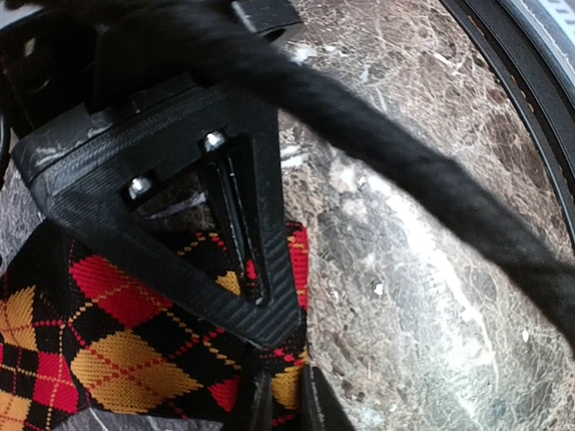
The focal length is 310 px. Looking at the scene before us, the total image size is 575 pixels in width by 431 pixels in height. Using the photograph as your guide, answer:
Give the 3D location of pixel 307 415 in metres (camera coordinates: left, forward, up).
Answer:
(-0.007, 0.064, -0.048)

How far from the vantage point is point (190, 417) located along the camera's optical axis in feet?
0.318

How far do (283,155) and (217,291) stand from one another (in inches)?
2.58

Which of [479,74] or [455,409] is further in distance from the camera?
[479,74]

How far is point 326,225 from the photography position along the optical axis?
11.5 cm

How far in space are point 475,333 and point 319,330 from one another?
0.063m

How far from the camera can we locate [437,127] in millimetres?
117

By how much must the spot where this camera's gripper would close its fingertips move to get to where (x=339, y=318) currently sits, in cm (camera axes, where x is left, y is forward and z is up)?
(-1.9, 1.5, 1.7)

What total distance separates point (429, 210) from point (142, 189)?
0.331ft

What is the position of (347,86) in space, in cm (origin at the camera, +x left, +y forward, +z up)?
(-3.0, 12.6, 5.8)

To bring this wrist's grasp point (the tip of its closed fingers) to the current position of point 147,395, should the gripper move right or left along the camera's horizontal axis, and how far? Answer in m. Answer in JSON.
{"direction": "left", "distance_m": 0.051}

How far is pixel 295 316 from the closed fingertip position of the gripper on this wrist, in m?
0.023

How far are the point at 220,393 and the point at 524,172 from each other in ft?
0.513

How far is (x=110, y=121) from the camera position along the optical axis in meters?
0.054

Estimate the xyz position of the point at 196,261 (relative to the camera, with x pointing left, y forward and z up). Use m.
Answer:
(0.030, 0.109, -0.016)

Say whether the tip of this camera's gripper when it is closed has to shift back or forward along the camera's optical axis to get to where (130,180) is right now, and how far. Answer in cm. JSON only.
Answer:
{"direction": "back", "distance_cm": 3.4}

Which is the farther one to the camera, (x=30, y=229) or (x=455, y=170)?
(x=30, y=229)

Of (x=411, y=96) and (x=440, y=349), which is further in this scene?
(x=411, y=96)

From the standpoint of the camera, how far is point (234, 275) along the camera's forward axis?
0.355ft

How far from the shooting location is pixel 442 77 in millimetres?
122

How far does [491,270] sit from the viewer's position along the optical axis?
102 millimetres

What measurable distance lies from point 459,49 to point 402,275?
0.119 meters

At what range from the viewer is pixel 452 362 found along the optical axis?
9.7cm

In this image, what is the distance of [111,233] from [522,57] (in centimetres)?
20.3

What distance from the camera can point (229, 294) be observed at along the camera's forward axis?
8.0 cm
